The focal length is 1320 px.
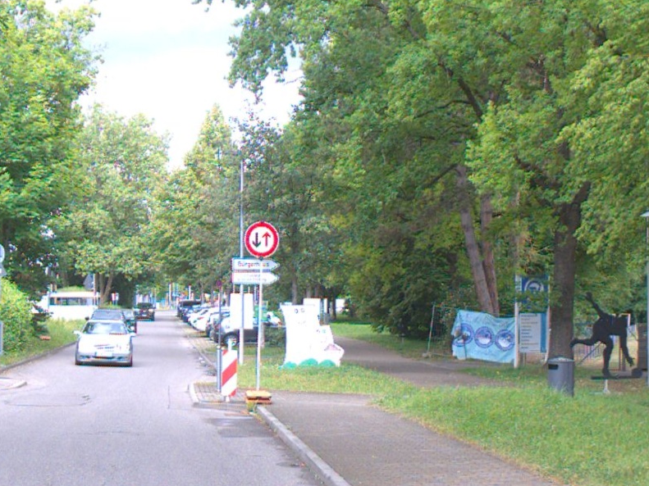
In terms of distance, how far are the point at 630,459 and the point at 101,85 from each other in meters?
42.5

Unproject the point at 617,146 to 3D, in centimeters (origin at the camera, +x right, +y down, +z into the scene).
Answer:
(594, -186, 2777)

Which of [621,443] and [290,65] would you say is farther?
[290,65]

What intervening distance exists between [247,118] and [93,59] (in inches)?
514

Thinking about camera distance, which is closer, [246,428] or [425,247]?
[246,428]

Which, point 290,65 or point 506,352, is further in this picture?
point 506,352

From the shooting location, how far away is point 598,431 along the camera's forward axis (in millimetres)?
14341

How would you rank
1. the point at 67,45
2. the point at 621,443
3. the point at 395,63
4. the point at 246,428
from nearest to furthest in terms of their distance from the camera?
the point at 621,443 < the point at 246,428 < the point at 395,63 < the point at 67,45

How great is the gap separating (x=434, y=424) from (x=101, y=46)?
120ft

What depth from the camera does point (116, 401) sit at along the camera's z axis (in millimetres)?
24104

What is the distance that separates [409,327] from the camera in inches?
2658

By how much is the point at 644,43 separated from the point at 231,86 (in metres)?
14.8

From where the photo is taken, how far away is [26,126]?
45639 millimetres

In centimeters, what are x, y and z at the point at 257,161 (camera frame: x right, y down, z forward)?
(-199, -231, 3930)

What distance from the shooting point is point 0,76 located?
43667 millimetres

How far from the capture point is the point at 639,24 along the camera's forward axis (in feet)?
84.9

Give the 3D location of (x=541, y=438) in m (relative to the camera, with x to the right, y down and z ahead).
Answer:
(2.29, 1.97, 14.17)

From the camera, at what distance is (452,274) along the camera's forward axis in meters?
56.7

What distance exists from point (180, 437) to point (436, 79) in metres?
21.2

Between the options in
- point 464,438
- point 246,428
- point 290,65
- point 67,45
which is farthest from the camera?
point 67,45

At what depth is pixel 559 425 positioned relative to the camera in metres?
14.6

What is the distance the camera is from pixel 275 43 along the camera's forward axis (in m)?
38.1

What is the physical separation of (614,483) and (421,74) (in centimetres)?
2469
